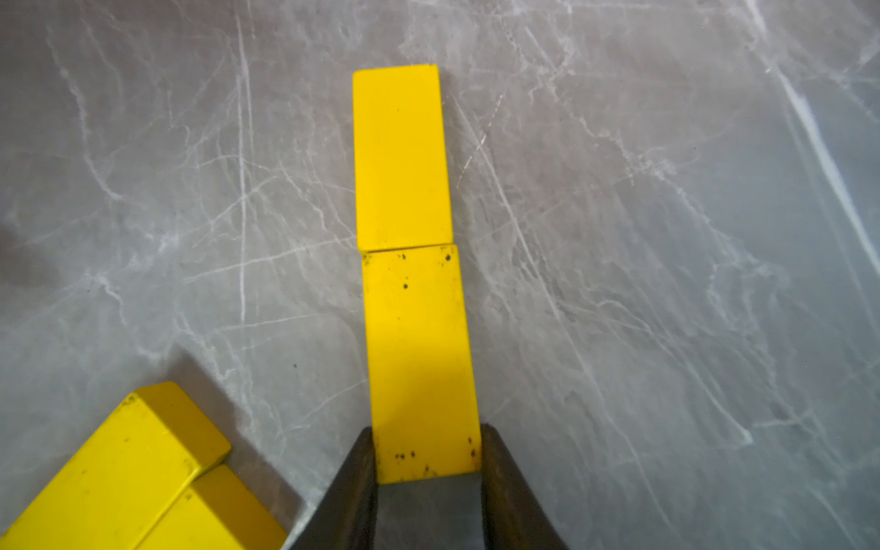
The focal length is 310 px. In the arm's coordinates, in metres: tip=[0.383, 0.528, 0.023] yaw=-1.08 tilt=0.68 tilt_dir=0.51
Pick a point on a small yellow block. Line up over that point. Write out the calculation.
Small yellow block: at (423, 394)
Spot straight below the gripper: (432, 444)
Gap right in the picture: about -0.002 m
Gap up in the picture: about 0.015 m
Picture right, in the arm's axes = (cos(yaw), sin(yaw)) = (cos(-1.08), sin(-1.08)) = (0.471, -0.882)
Picture up, in the arm's axes = (-sin(yaw), cos(yaw)) = (0.882, 0.471)
Move = gap right * picture right + gap up * picture up = -0.002 * (0.471, -0.882) + 0.015 * (0.882, 0.471) = (0.012, 0.009) m
New position = tip + move = (0.383, 0.528) + (0.012, 0.009) = (0.395, 0.537) m
Distance to move = sqrt(0.012^2 + 0.009^2) = 0.015 m
Lined up before moving (within 0.02 m)? 0.015 < 0.02, so yes
